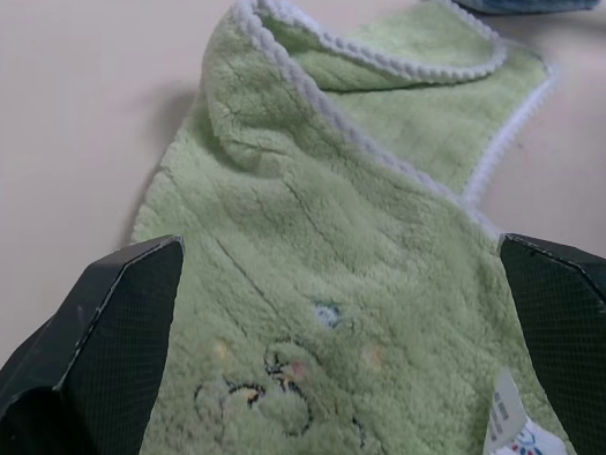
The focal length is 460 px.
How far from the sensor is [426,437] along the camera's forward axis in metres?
0.128

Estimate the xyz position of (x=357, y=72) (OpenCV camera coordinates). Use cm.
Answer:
(3.2, -9.0, 26.1)

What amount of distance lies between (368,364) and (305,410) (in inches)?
0.98

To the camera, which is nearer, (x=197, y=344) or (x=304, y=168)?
(x=197, y=344)

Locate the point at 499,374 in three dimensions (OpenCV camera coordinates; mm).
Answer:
(61, 46, 142)

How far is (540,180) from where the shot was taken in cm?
21.6

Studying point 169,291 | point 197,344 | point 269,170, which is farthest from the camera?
point 269,170

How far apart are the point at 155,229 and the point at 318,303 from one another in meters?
0.066

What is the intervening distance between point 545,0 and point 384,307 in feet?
1.239

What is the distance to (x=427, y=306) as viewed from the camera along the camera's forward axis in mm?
158

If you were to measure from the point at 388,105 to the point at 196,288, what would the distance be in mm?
157

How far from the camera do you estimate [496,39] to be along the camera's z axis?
33.0cm

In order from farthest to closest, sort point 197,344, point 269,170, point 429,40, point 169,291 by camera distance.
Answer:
point 429,40, point 269,170, point 197,344, point 169,291

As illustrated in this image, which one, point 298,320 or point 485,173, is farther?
point 485,173

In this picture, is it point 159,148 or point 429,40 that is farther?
point 429,40

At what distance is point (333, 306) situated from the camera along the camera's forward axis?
15.2cm

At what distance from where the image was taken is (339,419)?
129 mm

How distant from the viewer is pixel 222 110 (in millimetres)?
198

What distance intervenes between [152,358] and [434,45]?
0.307 metres

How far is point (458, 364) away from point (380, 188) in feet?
0.261

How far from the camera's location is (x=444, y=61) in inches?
11.78

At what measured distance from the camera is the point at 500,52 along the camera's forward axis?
31.1cm

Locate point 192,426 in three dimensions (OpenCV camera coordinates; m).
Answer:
(-0.030, 0.054, 0.124)
